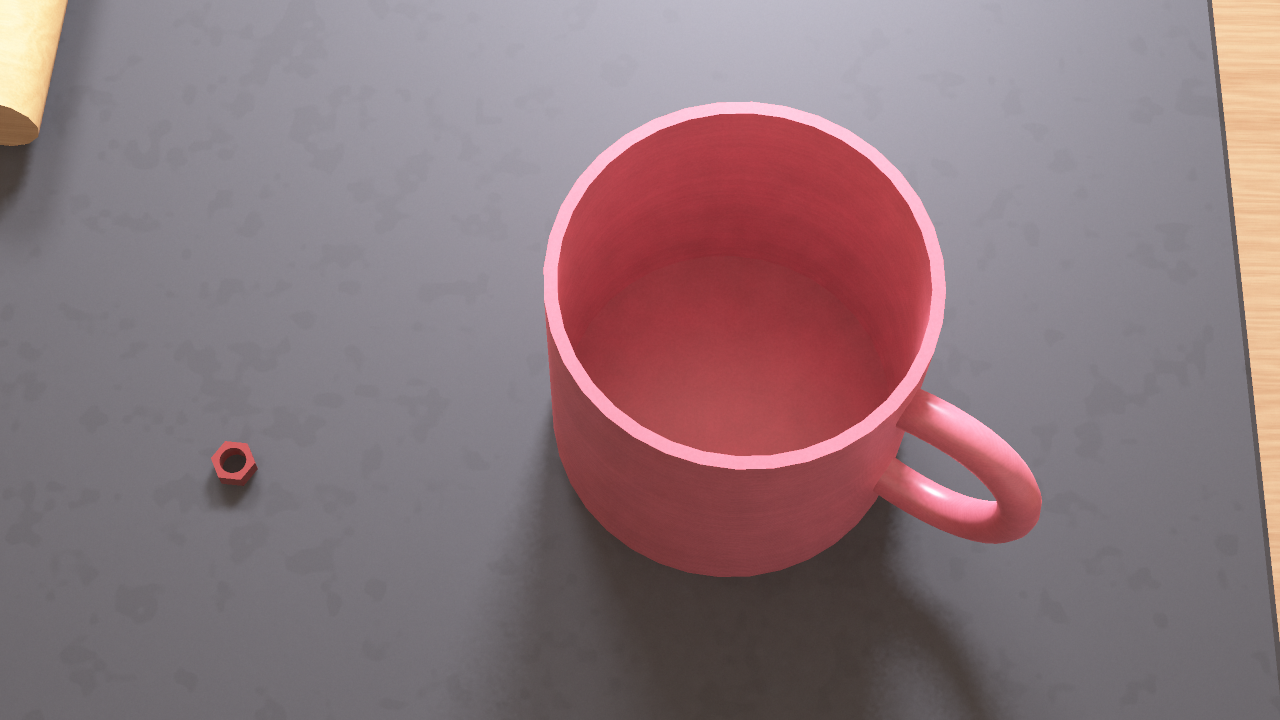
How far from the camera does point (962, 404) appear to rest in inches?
21.58

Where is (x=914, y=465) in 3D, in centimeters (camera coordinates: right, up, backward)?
(6.9, -2.7, -54.2)

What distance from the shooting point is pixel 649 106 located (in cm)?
57.9

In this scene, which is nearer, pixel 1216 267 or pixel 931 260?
pixel 931 260

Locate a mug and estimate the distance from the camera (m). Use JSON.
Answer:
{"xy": [755, 345], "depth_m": 0.549}

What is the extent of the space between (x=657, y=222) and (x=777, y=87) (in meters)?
0.073

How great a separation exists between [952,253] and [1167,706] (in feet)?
0.421

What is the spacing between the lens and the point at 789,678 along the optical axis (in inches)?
20.51

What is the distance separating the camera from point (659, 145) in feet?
1.615

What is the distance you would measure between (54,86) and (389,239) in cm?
10.2

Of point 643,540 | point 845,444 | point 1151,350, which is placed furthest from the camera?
point 1151,350

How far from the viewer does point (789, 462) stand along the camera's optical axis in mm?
456

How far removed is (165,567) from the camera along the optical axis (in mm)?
530

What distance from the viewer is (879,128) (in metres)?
0.577

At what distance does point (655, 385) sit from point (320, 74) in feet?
0.421

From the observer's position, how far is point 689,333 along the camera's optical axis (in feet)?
1.805

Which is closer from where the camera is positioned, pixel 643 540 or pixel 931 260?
pixel 931 260

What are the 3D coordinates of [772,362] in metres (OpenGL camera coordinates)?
(0.034, -0.001, -0.547)
